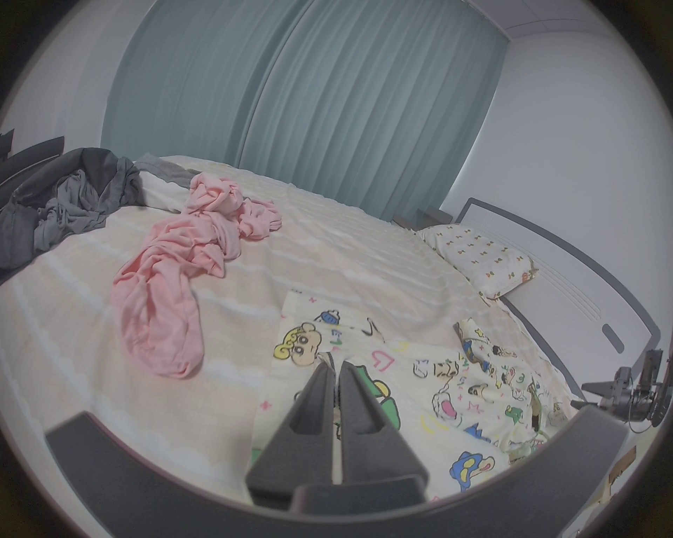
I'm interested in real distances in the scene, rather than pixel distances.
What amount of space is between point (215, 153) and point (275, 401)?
1495 millimetres

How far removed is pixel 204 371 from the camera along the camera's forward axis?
0.119m

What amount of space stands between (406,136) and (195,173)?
4.582ft

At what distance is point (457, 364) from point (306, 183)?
4.375 ft

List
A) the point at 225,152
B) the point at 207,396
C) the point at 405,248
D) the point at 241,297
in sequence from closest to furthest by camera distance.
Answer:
the point at 207,396, the point at 241,297, the point at 405,248, the point at 225,152

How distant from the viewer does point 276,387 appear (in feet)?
0.411

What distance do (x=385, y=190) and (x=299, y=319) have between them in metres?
1.421

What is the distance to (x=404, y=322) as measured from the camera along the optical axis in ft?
0.930

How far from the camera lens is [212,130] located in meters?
0.907

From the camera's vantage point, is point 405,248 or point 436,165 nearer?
point 405,248

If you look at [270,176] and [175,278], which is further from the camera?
[270,176]

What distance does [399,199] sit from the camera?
4.759ft

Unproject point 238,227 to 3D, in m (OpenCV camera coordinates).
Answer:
(-0.174, -0.075, 0.297)

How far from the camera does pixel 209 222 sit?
0.708 ft

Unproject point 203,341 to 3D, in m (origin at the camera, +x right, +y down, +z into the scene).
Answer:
(-0.124, 0.068, 0.140)

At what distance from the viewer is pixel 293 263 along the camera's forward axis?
0.311 metres

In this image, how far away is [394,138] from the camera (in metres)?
1.128

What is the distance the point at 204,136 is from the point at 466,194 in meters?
1.997

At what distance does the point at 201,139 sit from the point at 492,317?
6.167 ft

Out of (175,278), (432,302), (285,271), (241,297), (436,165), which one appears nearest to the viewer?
(175,278)

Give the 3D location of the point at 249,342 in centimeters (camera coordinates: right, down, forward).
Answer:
(-8.4, 7.1, 16.0)

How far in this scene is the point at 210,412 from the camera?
0.096 metres

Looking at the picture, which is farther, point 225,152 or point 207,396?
point 225,152
